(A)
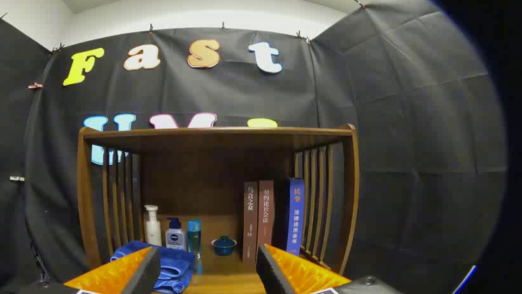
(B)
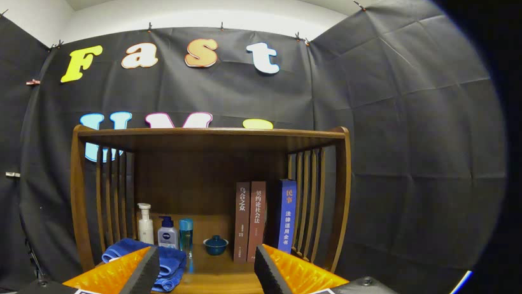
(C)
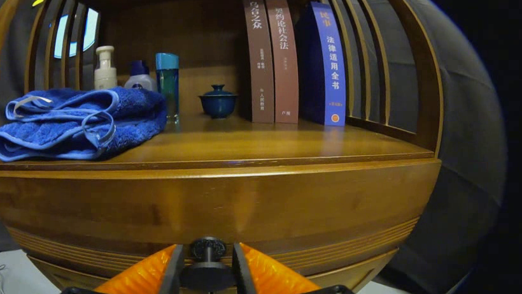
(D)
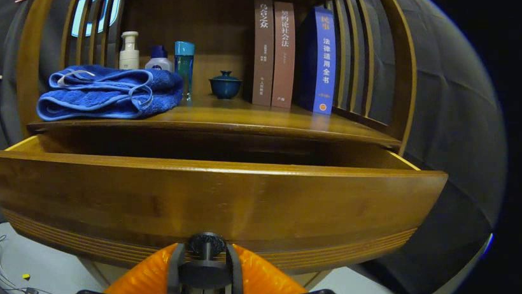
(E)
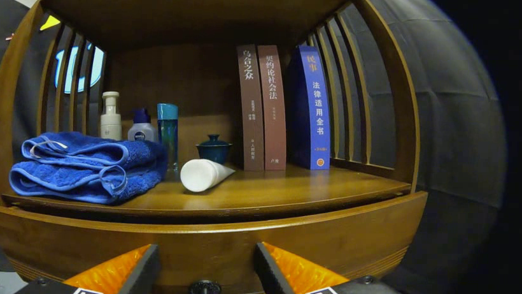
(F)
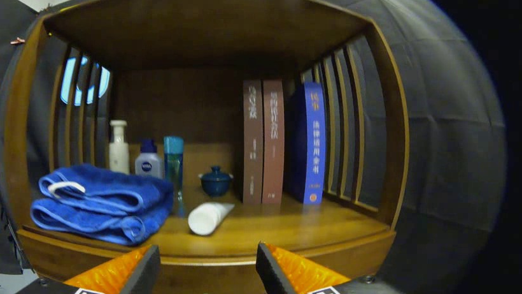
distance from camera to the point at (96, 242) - 15.4 centimeters
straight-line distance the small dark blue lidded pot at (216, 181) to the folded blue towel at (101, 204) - 24.9 centimeters
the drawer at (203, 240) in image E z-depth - 12.7 centimeters
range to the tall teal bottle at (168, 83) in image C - 31.7 centimeters
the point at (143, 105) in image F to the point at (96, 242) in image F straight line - 44.6 centimeters
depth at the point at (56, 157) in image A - 73.9 centimeters
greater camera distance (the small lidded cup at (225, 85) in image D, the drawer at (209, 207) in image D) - The small lidded cup
